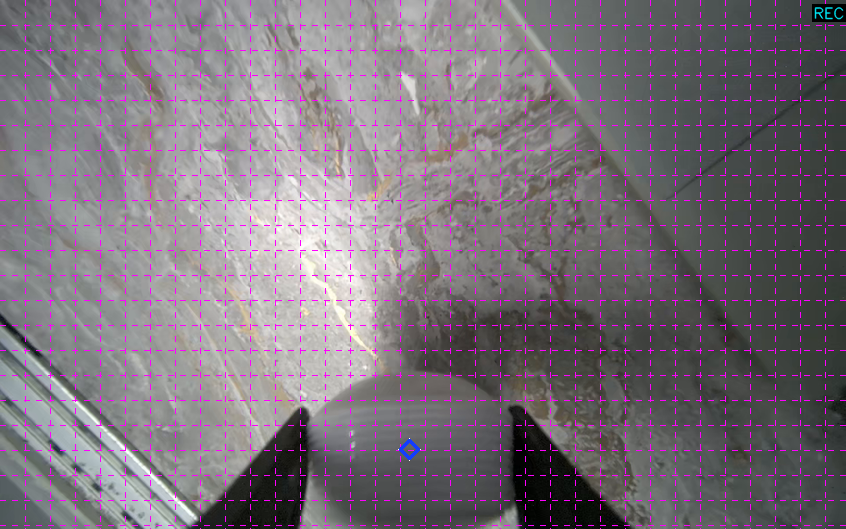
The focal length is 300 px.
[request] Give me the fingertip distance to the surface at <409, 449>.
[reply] 26 mm
